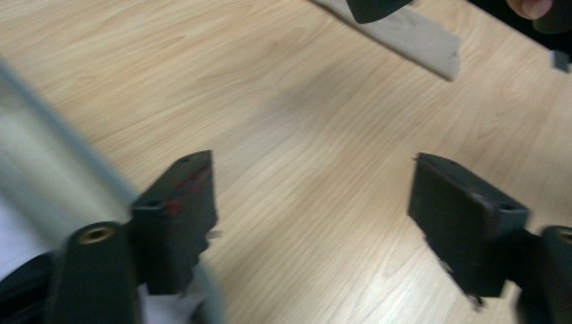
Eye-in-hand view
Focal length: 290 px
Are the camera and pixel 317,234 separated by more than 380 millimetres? no
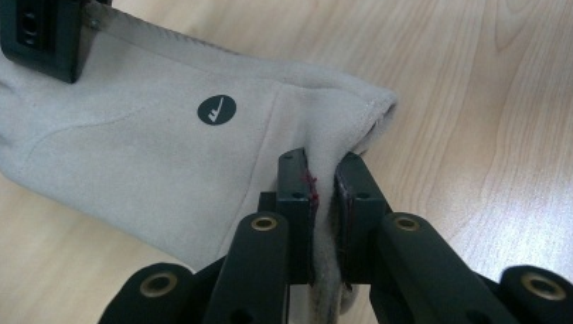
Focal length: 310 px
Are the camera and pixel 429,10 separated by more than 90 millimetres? yes
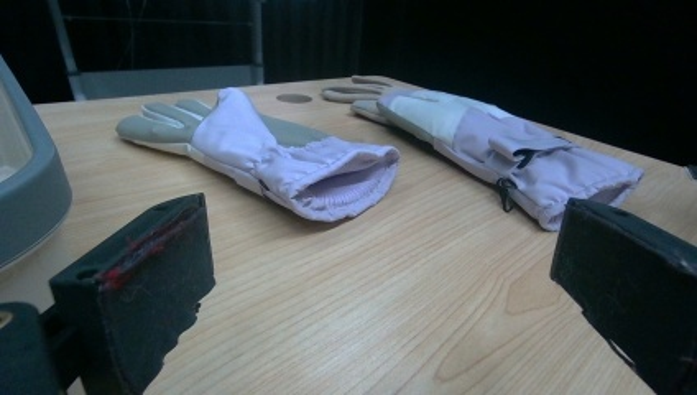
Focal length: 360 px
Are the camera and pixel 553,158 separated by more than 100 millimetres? yes
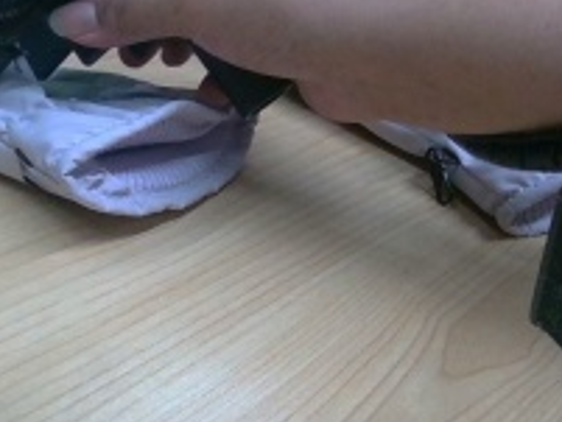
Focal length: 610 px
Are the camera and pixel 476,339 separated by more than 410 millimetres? no
